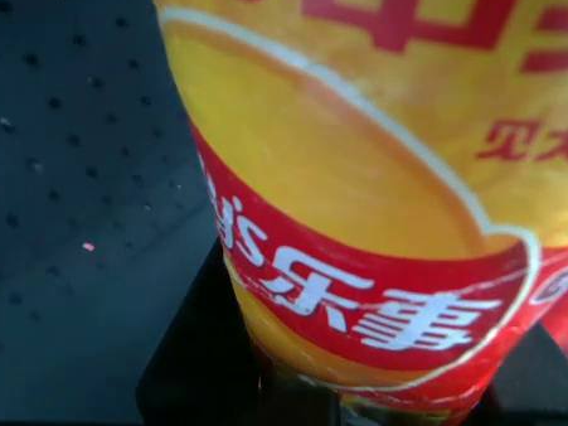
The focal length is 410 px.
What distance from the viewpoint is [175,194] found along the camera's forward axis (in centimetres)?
32.4

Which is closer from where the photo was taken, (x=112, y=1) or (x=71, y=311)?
(x=112, y=1)

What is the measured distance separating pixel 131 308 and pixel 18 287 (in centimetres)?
7.3

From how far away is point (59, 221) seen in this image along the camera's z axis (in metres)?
0.256

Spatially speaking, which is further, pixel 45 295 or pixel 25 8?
pixel 45 295

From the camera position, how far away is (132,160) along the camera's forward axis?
0.907 feet

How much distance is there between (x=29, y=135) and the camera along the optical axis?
217 millimetres

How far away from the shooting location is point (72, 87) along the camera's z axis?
22.2 centimetres

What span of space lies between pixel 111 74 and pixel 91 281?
0.476ft

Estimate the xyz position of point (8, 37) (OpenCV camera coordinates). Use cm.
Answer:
(-12.2, -7.8, 18.8)

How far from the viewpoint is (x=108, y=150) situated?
258 mm

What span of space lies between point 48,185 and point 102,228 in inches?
2.09

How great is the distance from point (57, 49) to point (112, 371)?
7.70 inches

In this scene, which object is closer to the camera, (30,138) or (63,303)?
(30,138)

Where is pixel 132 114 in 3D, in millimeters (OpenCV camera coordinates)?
(-93, -61, 259)

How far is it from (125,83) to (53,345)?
182mm

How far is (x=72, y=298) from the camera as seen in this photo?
289 mm

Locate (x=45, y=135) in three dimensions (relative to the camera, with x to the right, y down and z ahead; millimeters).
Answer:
(-126, -41, 224)

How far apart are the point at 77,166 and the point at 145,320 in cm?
11.6

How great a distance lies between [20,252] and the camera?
24.5 centimetres

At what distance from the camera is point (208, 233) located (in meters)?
0.340
